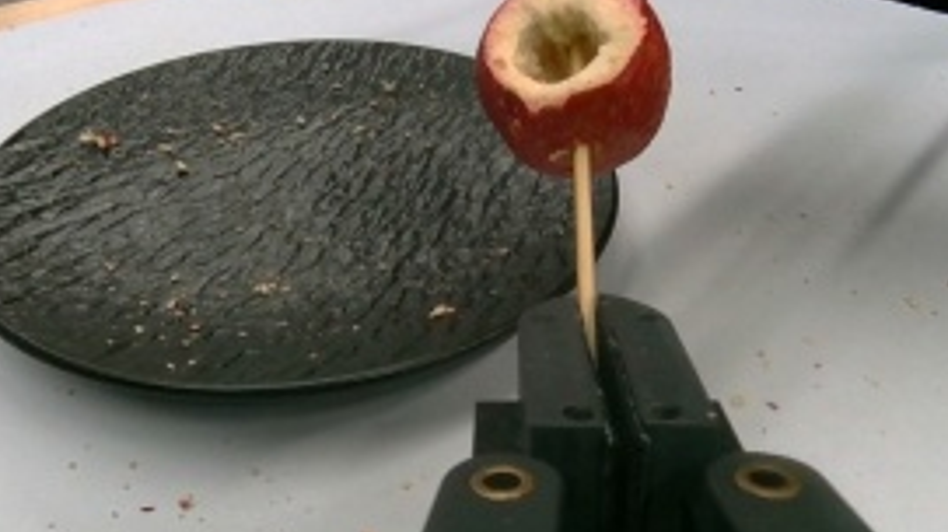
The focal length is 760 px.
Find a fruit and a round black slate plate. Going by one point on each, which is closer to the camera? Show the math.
Fruit: at (571, 50), depth ≈ 10.7 cm
Round black slate plate: at (264, 222), depth ≈ 25.3 cm
Compare the depths: 10.7 < 25.3
Answer: fruit
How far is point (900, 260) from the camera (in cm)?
26.8
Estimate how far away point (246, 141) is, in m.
0.288
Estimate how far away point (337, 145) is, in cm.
29.1
